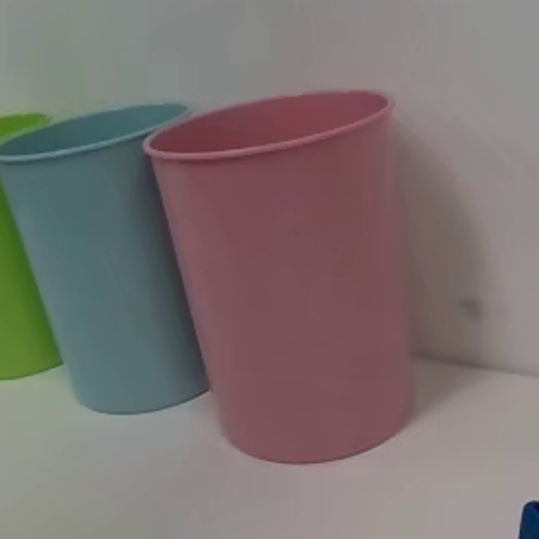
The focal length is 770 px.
- the pink bin at [289, 245] physical width: 14.4 cm
- est. length of the pink bin at [289, 245]: 26.2 cm
- the pink bin at [289, 245] distance to camera: 45.8 cm
